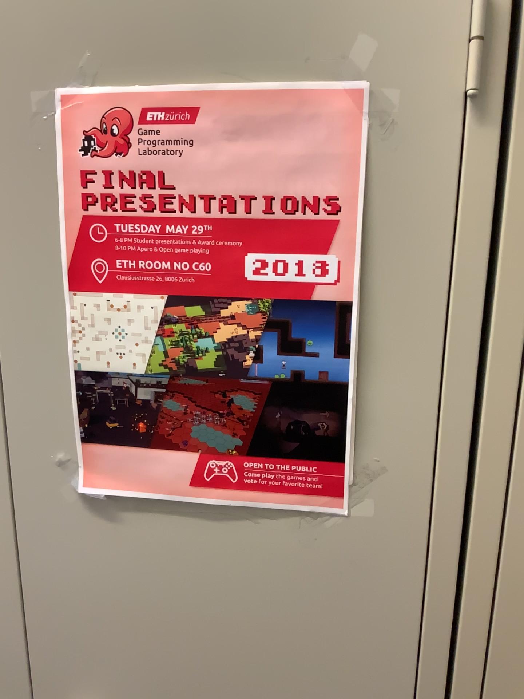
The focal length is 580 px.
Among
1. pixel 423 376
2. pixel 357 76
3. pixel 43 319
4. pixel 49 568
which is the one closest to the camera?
pixel 357 76

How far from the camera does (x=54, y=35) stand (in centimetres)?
56

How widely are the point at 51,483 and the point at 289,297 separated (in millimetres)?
352

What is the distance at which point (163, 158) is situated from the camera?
0.56m

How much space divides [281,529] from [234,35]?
494mm

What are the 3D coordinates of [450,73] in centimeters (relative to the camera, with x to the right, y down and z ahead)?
(16, -23, 51)

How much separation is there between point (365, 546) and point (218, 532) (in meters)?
0.16

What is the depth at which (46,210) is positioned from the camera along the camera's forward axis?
23.6 inches

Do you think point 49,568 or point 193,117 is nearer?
point 193,117

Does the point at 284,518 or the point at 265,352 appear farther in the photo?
the point at 284,518

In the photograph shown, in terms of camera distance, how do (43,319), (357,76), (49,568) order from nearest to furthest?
(357,76), (43,319), (49,568)

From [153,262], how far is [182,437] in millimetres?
186

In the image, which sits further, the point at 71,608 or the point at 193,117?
the point at 71,608

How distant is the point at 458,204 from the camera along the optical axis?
53 centimetres

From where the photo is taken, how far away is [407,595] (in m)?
0.62

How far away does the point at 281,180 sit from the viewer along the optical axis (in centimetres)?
55

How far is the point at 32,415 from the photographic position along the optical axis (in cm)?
65

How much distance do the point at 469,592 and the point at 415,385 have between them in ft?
0.77

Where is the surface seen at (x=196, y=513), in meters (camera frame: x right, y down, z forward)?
(-0.07, 0.19, 0.64)

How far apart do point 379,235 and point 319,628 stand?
1.43 feet

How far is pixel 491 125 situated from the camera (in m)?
0.51

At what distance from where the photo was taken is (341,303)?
0.56 m

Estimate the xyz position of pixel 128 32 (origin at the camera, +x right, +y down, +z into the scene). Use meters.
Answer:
(-0.12, -0.29, 0.54)
